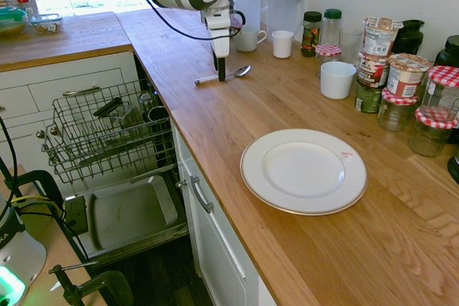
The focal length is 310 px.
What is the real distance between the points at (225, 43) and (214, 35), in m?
0.037
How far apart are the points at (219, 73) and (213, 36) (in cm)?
13.5
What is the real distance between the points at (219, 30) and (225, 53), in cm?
6.3
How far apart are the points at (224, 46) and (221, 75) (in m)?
0.116
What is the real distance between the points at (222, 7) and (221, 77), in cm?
20.5
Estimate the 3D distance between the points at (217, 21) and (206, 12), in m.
0.055
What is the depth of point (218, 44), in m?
0.846
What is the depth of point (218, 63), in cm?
91.6
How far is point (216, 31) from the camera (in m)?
0.840
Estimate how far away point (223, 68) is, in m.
0.933
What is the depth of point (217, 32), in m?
0.839
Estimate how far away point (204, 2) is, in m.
0.772
